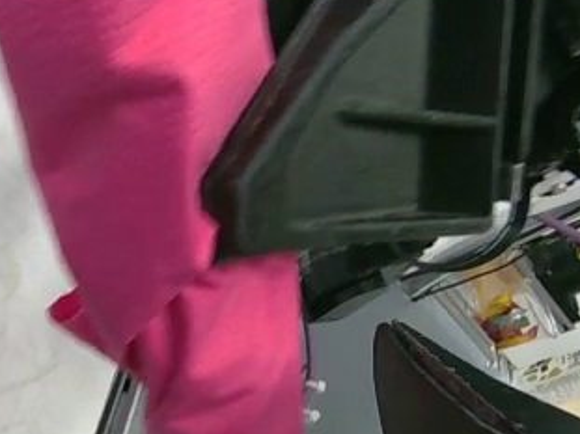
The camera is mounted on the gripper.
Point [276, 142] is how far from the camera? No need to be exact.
11 centimeters
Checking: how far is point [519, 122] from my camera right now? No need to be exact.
18 centimeters
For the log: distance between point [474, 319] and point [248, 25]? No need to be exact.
91 centimeters
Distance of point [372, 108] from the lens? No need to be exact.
14 centimeters
